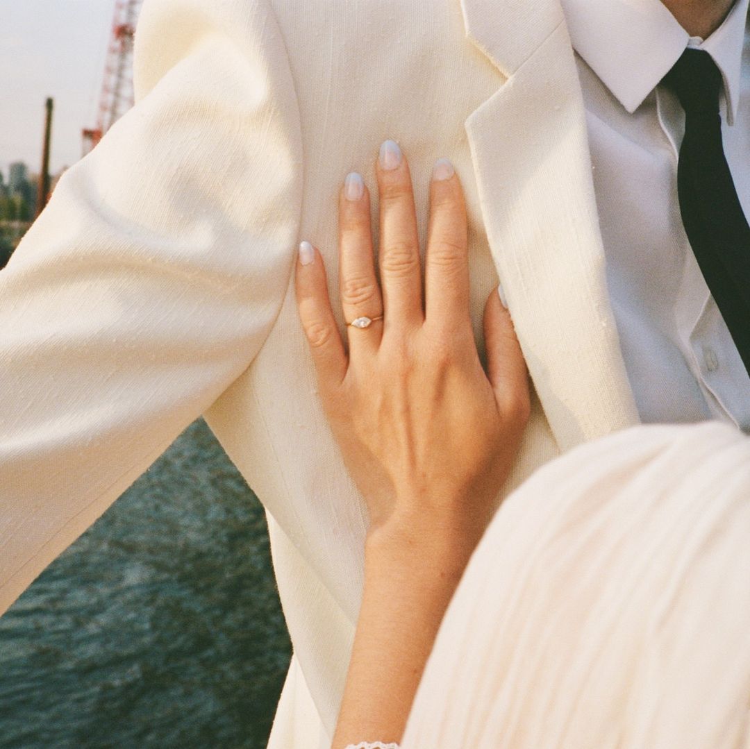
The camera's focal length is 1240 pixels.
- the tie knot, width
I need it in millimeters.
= 34
